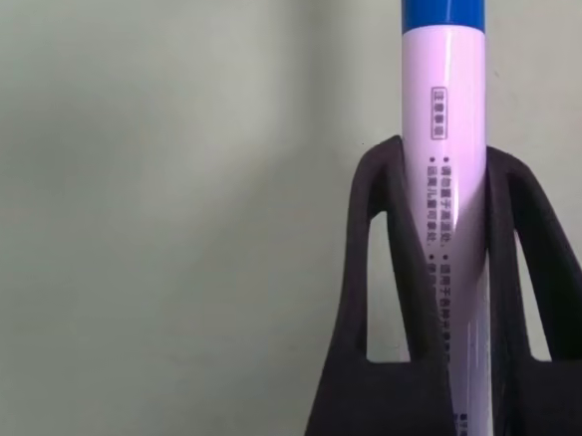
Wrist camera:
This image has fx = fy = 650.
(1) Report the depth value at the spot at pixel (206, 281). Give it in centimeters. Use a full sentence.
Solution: The camera is separated from the spot at pixel (206, 281) by 18.4 cm.
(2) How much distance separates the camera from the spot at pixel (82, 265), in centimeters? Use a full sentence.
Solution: The camera is separated from the spot at pixel (82, 265) by 18.9 cm.
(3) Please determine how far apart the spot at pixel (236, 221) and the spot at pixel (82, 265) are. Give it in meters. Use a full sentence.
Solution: The estimated distance from the spot at pixel (82, 265) to the spot at pixel (236, 221) is 0.044 m.
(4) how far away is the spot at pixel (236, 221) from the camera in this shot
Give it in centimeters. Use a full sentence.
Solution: The estimated depth of the spot at pixel (236, 221) from the camera is 18.3 cm.
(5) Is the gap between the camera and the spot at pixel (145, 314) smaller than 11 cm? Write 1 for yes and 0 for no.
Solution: 0
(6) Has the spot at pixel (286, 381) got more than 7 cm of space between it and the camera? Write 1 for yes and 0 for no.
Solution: 1
